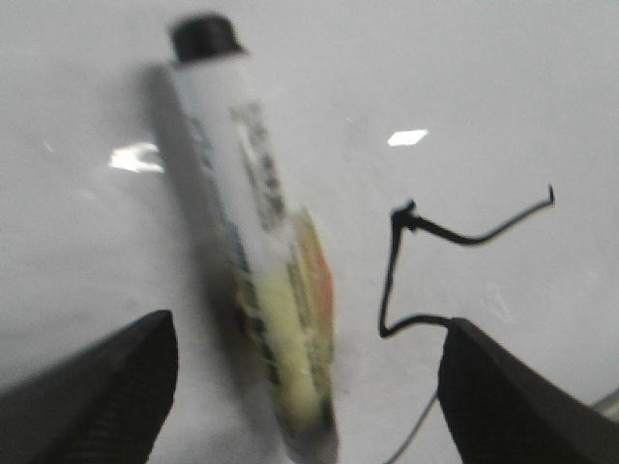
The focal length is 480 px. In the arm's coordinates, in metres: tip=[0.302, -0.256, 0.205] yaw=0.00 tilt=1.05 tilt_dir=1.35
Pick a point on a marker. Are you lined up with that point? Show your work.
Marker: pixel (280, 266)
Going straight down, the gripper lands at: (308, 348)
Offset right in the picture ≈ -0.016 m
Offset up in the picture ≈ 0.007 m
Picture right, in the arm's axes = (cos(yaw), sin(yaw)) = (cos(0.00), sin(0.00)) = (1.000, 0.000)
Picture up, in the arm's axes = (-sin(yaw), cos(yaw)) = (0.000, 1.000)
Move = offset right × picture right + offset up × picture up = -0.016 × (1.000, 0.000) + 0.007 × (0.000, 1.000) = (-0.016, 0.007) m
New position = tip + move = (0.302, -0.256) + (-0.016, 0.007) = (0.286, -0.249) m
Distance to move = √((-0.016)² + 0.007²) = 0.017 m
Lined up (within 0.02 m)? 0.017 < 0.02, so yes
